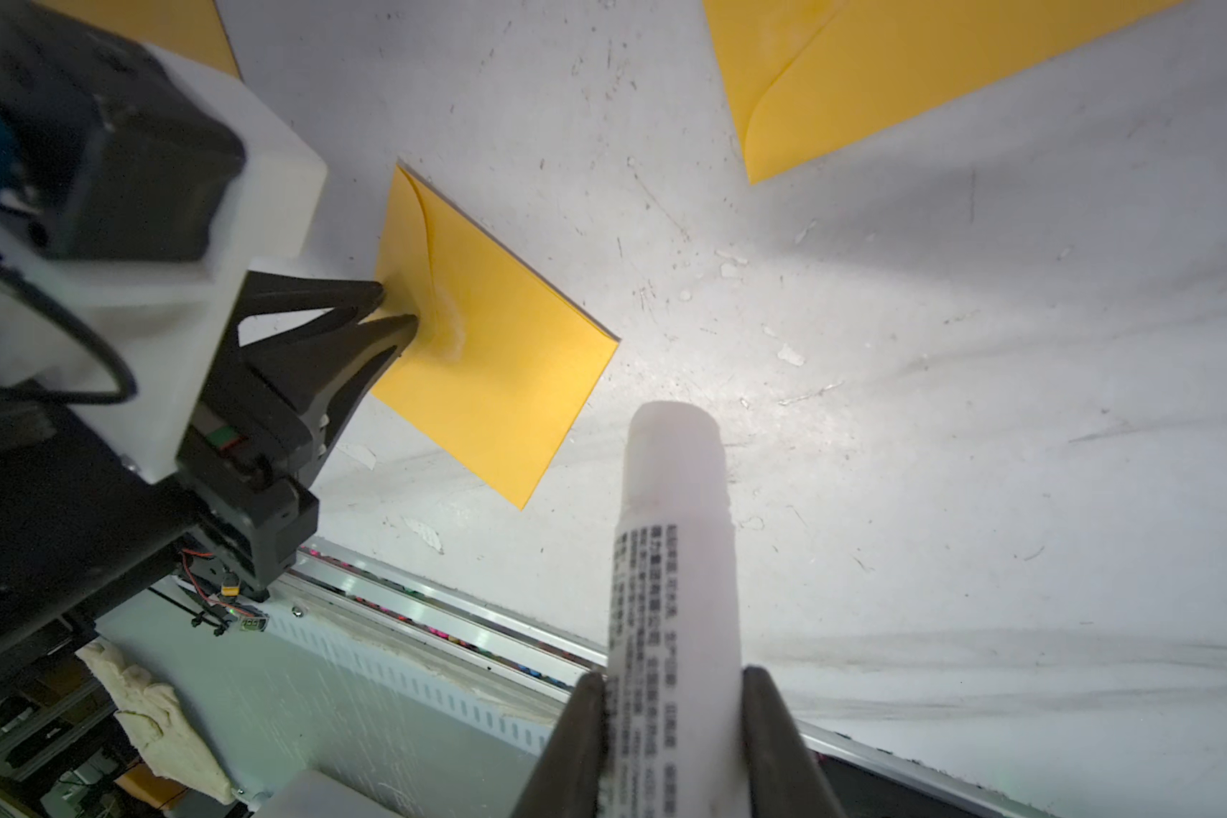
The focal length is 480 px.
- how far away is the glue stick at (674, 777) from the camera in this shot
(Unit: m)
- From the viewpoint of this photo, the glue stick at (674, 777) is 0.067 meters away.
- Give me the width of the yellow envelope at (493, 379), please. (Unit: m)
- To grasp the yellow envelope at (493, 379), the gripper must open about 0.108 meters.
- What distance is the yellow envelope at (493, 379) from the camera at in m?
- The z-distance from the camera to the yellow envelope at (493, 379) is 0.222 meters.
